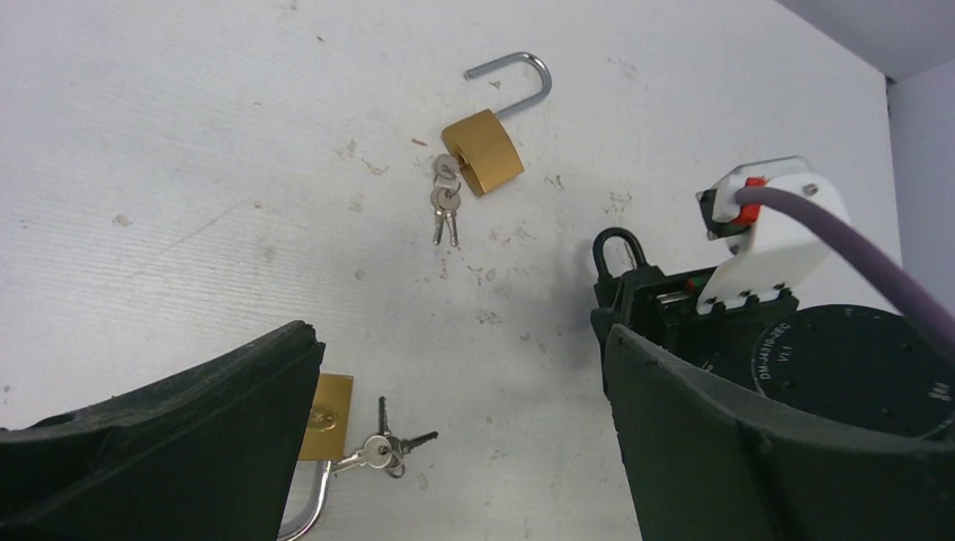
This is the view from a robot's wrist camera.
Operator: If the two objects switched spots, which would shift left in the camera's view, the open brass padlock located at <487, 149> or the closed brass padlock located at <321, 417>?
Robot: the open brass padlock
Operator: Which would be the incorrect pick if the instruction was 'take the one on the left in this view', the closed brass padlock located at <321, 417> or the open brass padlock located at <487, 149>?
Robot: the open brass padlock
